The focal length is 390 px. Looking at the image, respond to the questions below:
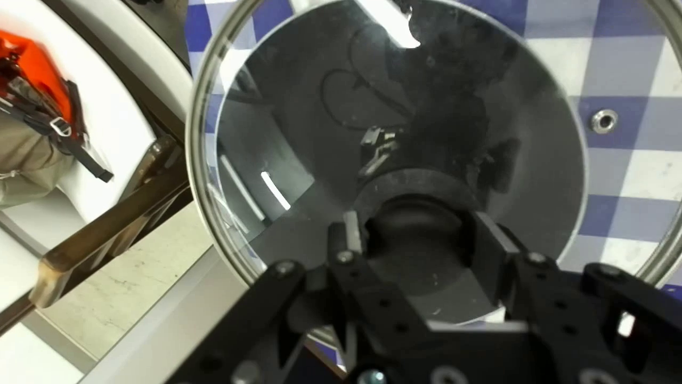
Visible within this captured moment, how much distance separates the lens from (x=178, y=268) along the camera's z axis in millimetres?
1737

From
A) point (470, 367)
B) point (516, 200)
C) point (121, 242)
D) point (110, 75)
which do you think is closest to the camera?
point (470, 367)

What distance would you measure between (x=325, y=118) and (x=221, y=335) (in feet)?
0.443

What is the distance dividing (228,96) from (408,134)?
0.093m

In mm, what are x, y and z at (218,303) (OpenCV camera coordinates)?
(-343, 307, 1089)

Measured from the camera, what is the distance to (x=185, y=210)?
5.084 feet

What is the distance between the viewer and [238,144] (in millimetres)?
208

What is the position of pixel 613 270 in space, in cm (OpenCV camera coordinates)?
(8.2, 2.4, 11.8)

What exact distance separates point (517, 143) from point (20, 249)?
97.0 cm

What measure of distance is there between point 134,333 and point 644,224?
1043 millimetres

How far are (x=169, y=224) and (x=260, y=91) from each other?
158.0 centimetres

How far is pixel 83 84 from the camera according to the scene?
25.57 inches

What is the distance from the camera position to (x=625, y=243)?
0.332m

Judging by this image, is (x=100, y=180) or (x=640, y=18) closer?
(x=640, y=18)

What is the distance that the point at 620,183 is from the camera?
0.311 m

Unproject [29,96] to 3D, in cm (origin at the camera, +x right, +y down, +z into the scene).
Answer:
(-52.4, -16.1, 65.6)

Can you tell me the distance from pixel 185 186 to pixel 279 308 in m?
0.714

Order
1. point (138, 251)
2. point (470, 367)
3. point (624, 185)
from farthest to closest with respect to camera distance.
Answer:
point (138, 251), point (624, 185), point (470, 367)

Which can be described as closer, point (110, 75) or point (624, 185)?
point (624, 185)

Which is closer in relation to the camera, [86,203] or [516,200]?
[516,200]

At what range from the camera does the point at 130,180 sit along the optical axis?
0.694 metres

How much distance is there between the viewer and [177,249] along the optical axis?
1681 millimetres

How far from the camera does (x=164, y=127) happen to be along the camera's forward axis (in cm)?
71.1
